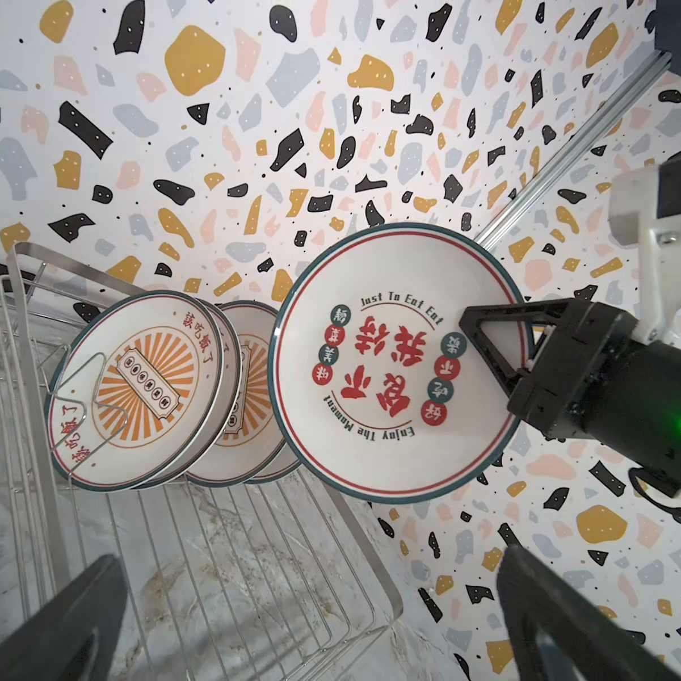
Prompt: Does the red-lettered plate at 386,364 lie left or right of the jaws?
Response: right

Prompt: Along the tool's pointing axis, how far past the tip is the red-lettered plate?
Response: 20.1 centimetres

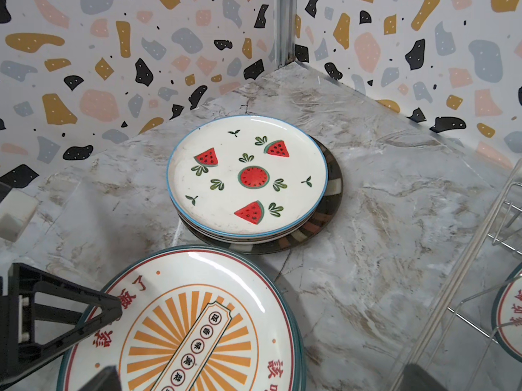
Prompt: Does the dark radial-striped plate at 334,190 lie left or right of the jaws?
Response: right

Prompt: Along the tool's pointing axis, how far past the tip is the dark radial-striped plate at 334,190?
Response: 27.9 centimetres

